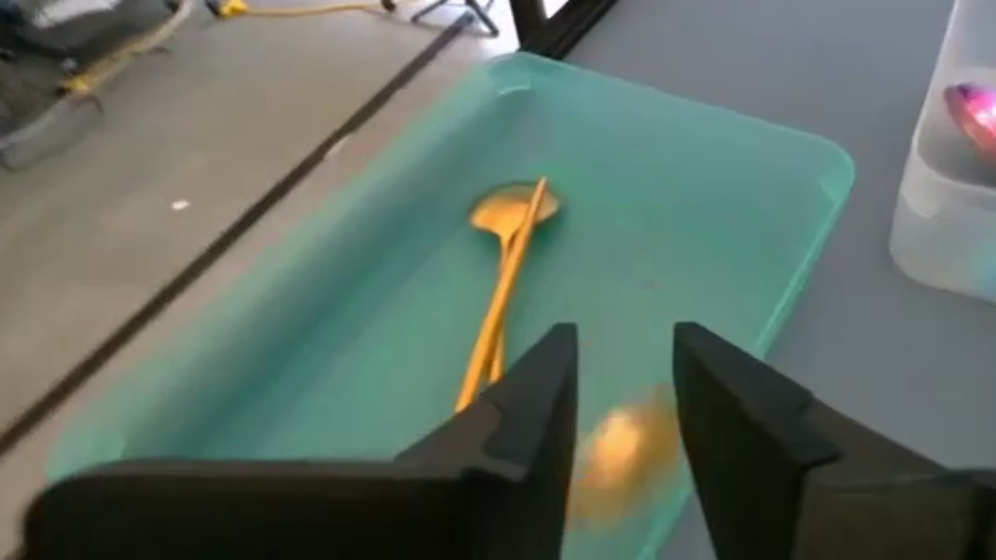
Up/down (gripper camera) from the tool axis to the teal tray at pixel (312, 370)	Down.
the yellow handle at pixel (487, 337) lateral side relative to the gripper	Left.
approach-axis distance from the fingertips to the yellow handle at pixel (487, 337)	0.13 meters.
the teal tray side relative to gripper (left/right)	Left.
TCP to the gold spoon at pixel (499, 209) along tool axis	0.19 meters.
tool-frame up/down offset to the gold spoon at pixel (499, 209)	Down: 0.03 meters.
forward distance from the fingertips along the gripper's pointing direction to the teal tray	0.14 meters.
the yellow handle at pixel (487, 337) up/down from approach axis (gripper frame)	Down: 0.07 meters.
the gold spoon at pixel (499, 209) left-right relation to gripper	Left.
